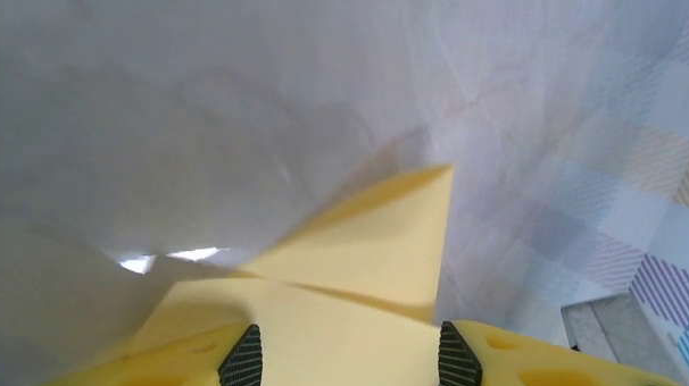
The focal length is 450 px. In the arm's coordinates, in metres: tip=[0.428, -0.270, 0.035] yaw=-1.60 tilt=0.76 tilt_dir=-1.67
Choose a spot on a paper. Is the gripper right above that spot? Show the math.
Paper: pixel (362, 263)
Going straight down, the gripper lands at: (302, 304)
Error right in the picture ≈ 0.019 m
Error up in the picture ≈ 0.002 m
Picture right, in the arm's axes = (cos(yaw), sin(yaw)) = (cos(-1.60), sin(-1.60)) = (-0.029, -1.000)
Picture up, in the arm's axes = (-sin(yaw), cos(yaw)) = (1.000, -0.029)
Move = error right · picture right + error up · picture up = 0.019 · (-0.029, -1.000) + 0.002 · (1.000, -0.029) = (0.001, -0.019) m
Target = tip + move = (0.428, -0.270) + (0.001, -0.019) = (0.429, -0.289) m
Length of the move = √(0.001² + (-0.019)²) = 0.019 m
Lined up (within 0.02 m)? 0.019 < 0.02, so yes
